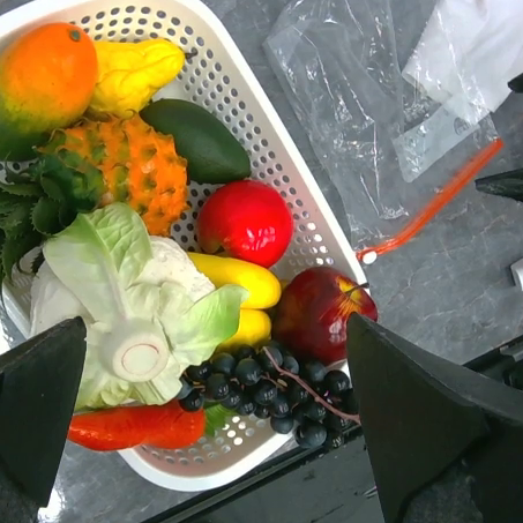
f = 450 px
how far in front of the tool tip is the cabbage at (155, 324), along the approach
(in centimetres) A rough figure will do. 6 cm
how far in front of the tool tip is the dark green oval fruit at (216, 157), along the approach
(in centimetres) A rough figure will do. 22 cm
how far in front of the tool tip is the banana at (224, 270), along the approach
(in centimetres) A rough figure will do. 13 cm
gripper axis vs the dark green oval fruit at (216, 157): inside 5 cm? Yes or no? no
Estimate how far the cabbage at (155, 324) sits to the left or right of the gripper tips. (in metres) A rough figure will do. left: 0.03 m
